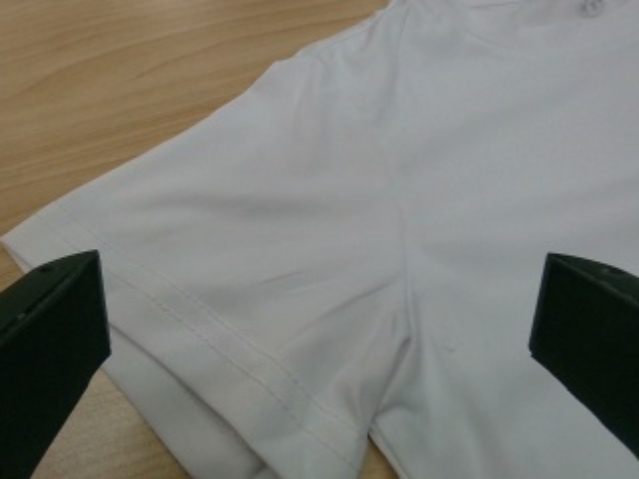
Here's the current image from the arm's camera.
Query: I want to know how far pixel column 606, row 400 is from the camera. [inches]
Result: About 3.0 inches.
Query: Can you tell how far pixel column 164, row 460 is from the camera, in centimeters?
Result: Roughly 11.0 centimeters from the viewpoint.
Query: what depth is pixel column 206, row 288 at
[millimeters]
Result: About 135 millimeters from the camera.
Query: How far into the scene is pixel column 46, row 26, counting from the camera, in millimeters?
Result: I'd estimate 192 millimeters.
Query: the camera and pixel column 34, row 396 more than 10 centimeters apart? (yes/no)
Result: No
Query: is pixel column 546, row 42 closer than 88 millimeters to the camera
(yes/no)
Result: No
